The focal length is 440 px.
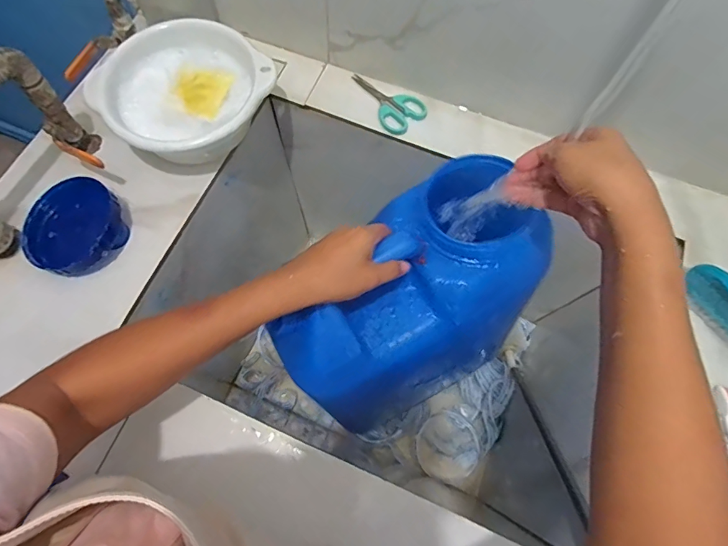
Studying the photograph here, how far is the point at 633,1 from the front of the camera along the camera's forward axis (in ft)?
1.473

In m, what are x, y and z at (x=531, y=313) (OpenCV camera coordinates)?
(0.334, 0.080, 0.902)

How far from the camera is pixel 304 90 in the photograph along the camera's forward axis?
63.5 cm

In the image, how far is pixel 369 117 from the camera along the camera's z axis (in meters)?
0.621

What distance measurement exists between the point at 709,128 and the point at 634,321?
0.382m

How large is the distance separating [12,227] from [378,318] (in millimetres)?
475

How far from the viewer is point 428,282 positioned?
1.493 feet

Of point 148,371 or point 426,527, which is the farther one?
point 426,527

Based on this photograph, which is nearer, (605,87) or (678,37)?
(678,37)

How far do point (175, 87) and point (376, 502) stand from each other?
0.564 metres

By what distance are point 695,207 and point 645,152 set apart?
0.316 ft

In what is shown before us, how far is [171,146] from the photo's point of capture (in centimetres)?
50.6

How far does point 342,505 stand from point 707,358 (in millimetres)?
439

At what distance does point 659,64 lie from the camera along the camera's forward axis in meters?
0.488

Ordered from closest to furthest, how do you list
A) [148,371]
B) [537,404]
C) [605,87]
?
[148,371] < [605,87] < [537,404]

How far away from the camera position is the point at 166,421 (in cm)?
46.9

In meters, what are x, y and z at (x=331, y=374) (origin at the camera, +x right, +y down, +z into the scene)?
(-0.034, 0.101, 0.433)

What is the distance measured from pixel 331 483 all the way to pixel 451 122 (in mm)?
497

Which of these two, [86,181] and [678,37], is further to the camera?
[86,181]

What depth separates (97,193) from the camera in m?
0.541

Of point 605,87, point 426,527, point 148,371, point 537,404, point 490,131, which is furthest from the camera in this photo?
point 537,404

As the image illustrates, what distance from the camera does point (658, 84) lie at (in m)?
0.506

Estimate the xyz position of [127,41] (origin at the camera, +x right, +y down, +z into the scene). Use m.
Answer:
(-0.313, -0.306, 0.557)
